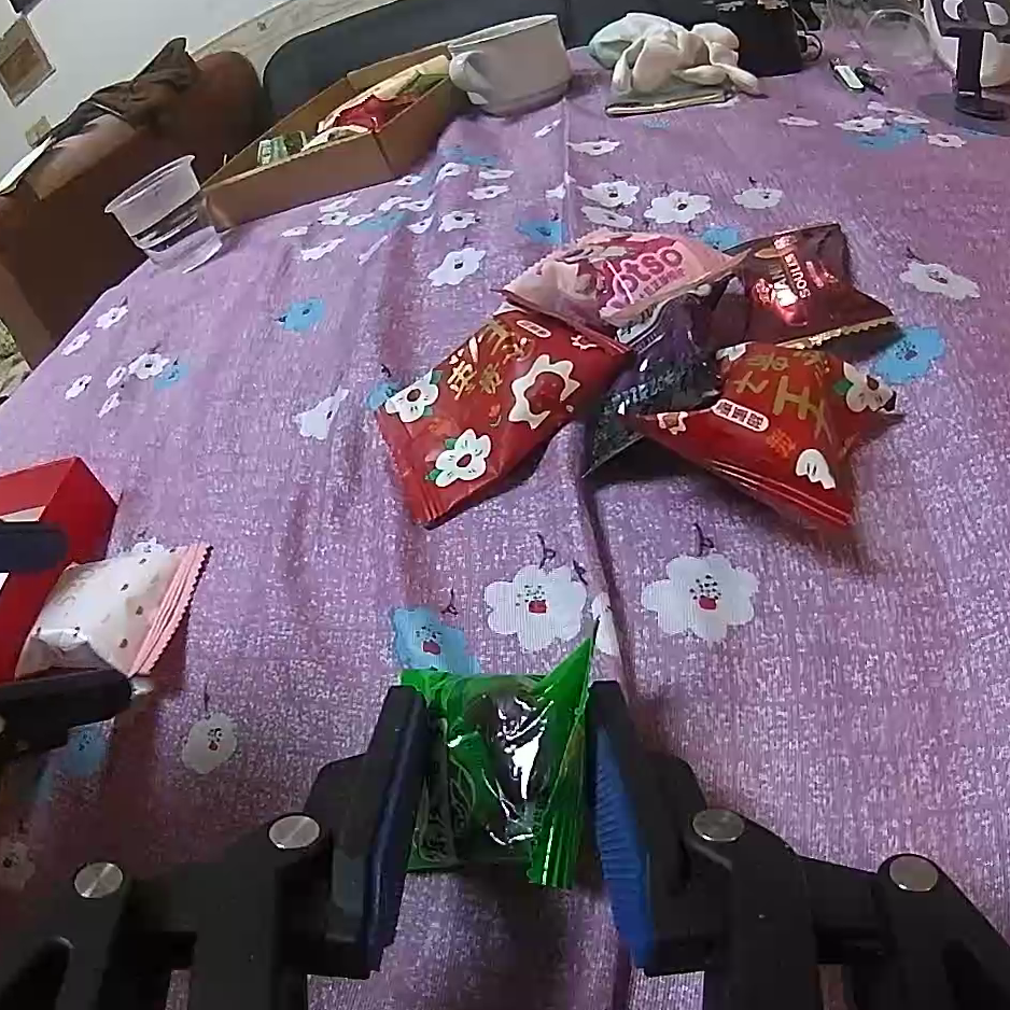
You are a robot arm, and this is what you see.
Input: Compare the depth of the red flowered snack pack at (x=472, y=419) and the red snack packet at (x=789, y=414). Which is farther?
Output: The red flowered snack pack, I'd say.
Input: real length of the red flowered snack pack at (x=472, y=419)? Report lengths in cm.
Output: It measures roughly 6.6 cm.
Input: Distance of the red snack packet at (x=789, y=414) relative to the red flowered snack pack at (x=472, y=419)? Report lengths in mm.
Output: About 90 mm, straight-line.
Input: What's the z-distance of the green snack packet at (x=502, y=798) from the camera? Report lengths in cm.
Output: It's 11.2 cm away.
